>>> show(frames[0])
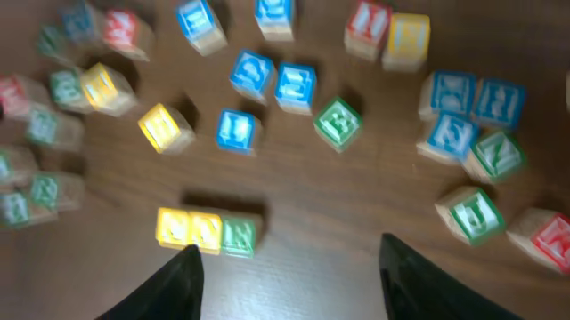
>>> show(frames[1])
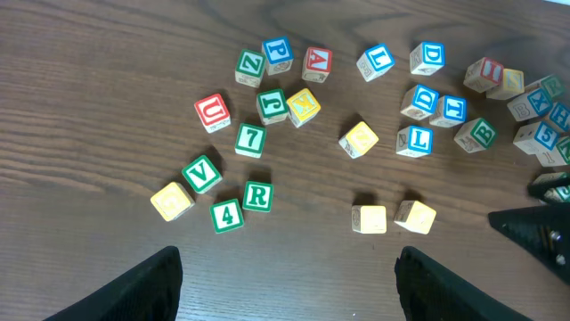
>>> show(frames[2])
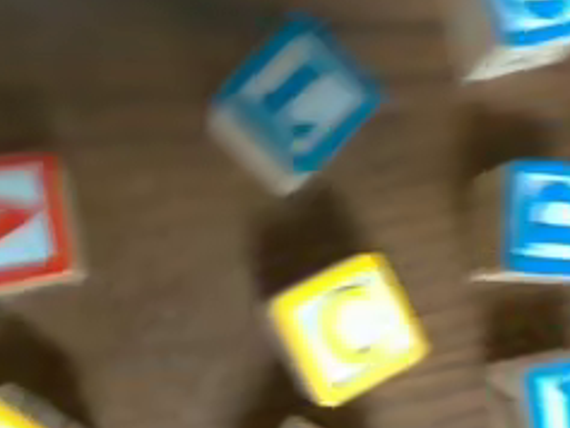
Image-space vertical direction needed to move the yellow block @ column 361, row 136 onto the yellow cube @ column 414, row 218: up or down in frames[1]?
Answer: down
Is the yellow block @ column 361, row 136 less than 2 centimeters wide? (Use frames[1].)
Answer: no
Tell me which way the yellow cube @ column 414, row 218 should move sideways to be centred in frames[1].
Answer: left
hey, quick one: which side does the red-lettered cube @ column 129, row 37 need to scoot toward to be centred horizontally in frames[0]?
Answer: right
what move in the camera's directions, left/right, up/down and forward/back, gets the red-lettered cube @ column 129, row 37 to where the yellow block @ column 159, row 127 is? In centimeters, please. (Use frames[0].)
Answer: 3.2 centimeters right, 8.8 centimeters down and 0.9 centimeters back
